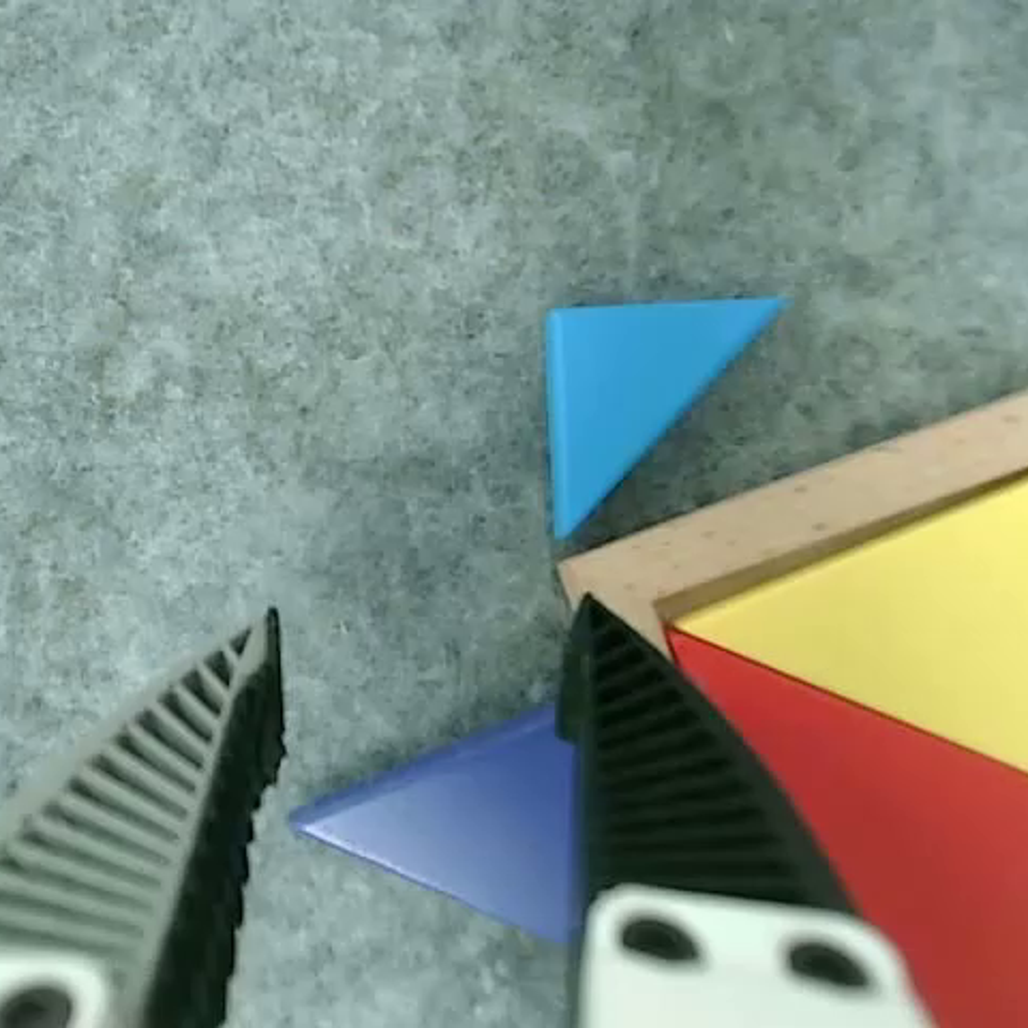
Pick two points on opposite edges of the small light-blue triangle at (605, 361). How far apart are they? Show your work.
Actual size ~ 2.4 cm
Edges: (551, 311), (672, 424)
Size in pixels = sqrt((672 - 551)**2 + (424 - 311)**2) = 166 px
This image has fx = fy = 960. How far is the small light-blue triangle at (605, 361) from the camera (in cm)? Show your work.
Depth = focal length * actual size / size in pixels = 960 * 2.4 / 166 = 13.9 cm
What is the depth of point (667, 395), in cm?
14.3
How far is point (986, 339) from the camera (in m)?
0.153
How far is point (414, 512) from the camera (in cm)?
15.8
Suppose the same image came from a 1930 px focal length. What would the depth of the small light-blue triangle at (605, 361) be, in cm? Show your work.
Depth = focal length * actual size / size in pixels = 1930 * 2.4 / 166 = 27.9 cm
